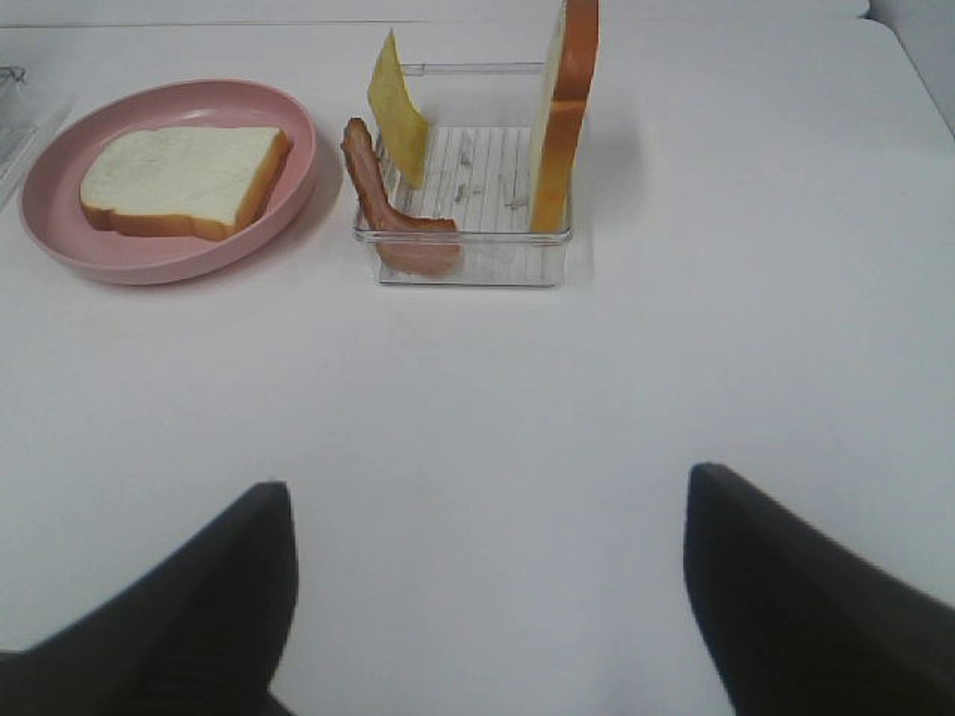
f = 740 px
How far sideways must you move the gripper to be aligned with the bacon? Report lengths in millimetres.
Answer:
37 millimeters to the left
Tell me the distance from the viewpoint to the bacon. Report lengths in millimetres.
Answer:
approximately 462 millimeters
